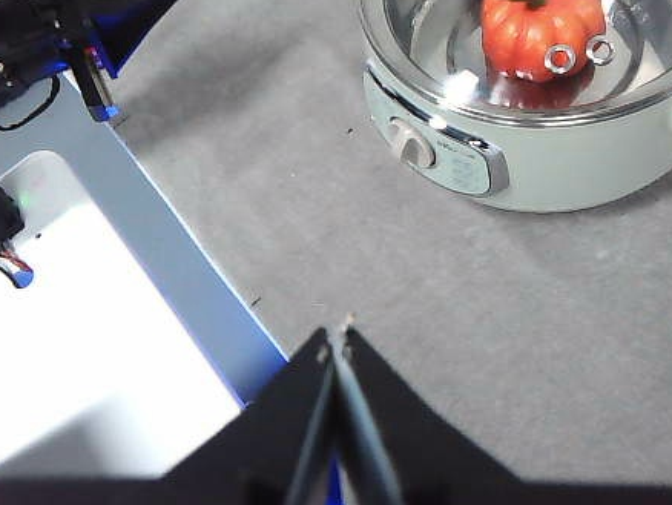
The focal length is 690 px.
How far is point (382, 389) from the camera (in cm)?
10.2
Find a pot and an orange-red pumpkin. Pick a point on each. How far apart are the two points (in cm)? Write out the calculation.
Pot: pixel (569, 160), depth ≈ 40.5 cm
Orange-red pumpkin: pixel (539, 17), depth ≈ 43.9 cm
Offset across the image ≈ 9.3 cm
Depth offset = 43.9 − 40.5 = 3.4 cm
Total distance = √(offset across the image² + depth offset²) = √(9.3² + 3.4²) = 9.9 cm
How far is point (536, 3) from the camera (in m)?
0.44
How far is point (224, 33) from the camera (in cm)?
64.0
